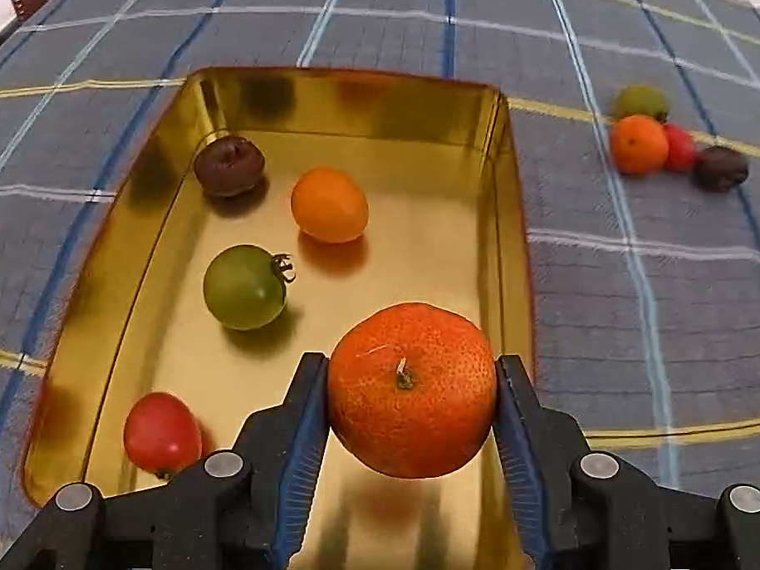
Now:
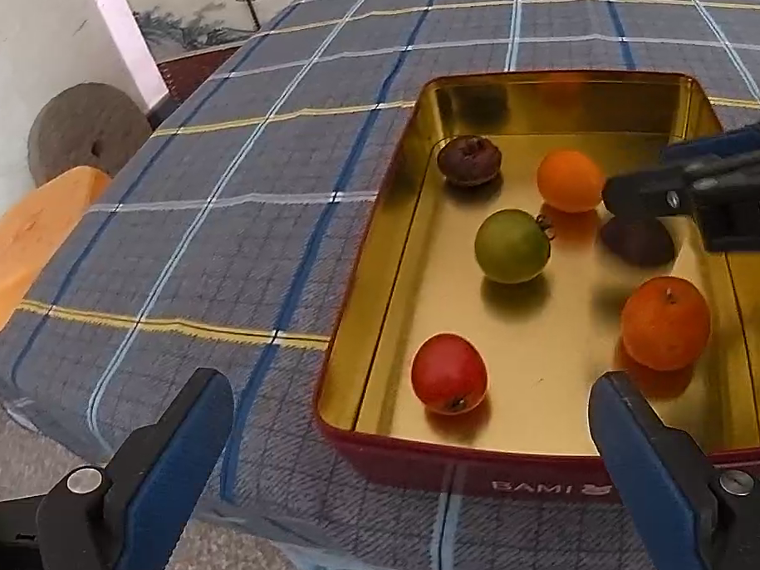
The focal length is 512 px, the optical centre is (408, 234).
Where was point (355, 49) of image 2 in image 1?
[162, 7]
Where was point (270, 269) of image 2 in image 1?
[23, 280]
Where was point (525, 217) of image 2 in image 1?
[261, 254]
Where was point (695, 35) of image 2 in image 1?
[537, 23]
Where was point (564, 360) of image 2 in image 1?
hidden
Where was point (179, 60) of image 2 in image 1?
out of view
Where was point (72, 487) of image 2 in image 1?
on the gripper
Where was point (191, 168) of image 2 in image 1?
out of view
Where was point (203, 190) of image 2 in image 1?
out of view
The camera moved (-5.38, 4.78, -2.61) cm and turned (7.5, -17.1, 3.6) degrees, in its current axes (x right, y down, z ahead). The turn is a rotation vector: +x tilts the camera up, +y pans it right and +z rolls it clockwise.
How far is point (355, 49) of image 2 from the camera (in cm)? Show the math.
In image 1: (162, 7)
Lens distortion: too large to triangulate
Depth by eye: about 49.9 cm
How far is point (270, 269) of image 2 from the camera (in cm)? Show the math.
In image 1: (23, 280)
Lens distortion: too large to triangulate
Depth by eye: about 29.5 cm
